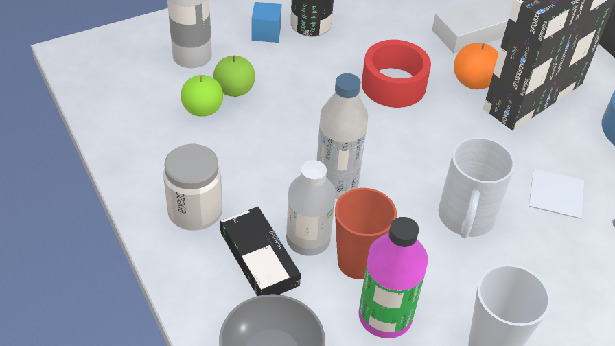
The Euclidean distance from the cup near [361, 219] to the bottle near [343, 134] measures 0.106m.
The bottle near [343, 134] appears at a camera distance of 1.021m.
Between the point at [293, 263] and the box near [259, 252], the distance is 0.044m.
A string stretched from the point at [346, 235] to the point at [491, 42] would measure 0.538m.
In this photo, of the box near [259, 252] and the point at [157, 77], the one closer to the camera is the box near [259, 252].
Measured point to point, the point at [246, 325] and the point at [217, 275] are 0.087m apart.
The Euclidean distance from the point at [568, 60] to the point at [157, 77] measures 0.599m.
From the lens, the cup near [361, 219] is about 1.026m away.
